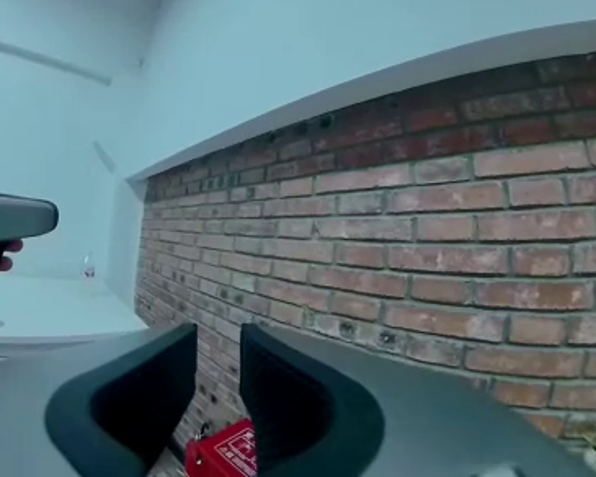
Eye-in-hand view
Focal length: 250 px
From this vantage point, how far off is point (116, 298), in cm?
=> Point (116, 298) sits about 94.8 cm away.
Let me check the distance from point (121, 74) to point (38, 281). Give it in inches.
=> Roughly 57.3 in in a straight line.
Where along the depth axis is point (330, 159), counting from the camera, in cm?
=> About 63.3 cm from the camera.
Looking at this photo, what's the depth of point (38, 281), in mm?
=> Looks like 816 mm.
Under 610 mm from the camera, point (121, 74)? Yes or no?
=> No
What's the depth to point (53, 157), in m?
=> It's roughly 0.897 m from the lens.
